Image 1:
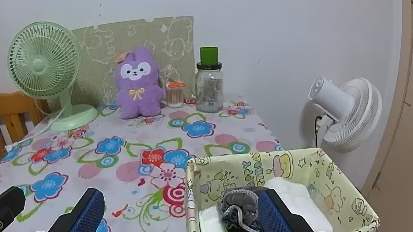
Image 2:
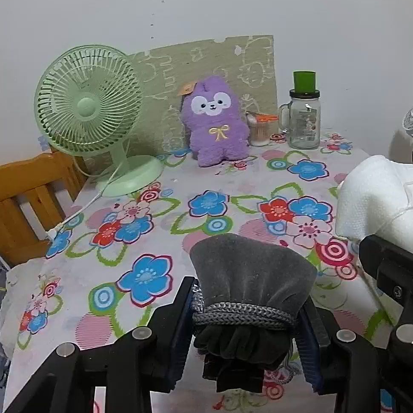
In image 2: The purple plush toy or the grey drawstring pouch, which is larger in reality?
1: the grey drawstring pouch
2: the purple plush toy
2
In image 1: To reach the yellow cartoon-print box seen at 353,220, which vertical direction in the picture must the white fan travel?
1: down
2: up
1
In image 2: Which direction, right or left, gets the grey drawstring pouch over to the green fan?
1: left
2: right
1
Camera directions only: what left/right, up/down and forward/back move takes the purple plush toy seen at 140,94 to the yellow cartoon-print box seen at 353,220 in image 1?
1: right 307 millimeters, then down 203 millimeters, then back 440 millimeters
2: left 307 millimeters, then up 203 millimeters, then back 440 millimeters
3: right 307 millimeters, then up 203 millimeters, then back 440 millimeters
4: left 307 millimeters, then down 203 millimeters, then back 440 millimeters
1
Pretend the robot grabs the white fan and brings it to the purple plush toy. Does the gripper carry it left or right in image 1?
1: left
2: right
1
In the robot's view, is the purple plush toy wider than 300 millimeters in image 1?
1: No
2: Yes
1
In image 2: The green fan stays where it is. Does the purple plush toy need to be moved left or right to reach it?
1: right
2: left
2
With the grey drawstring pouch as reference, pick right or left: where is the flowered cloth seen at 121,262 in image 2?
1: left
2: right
1
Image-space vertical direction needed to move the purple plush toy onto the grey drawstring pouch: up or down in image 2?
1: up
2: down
2
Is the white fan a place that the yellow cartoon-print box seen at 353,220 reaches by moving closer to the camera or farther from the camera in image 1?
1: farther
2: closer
1
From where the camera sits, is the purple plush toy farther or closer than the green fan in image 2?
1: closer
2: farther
2
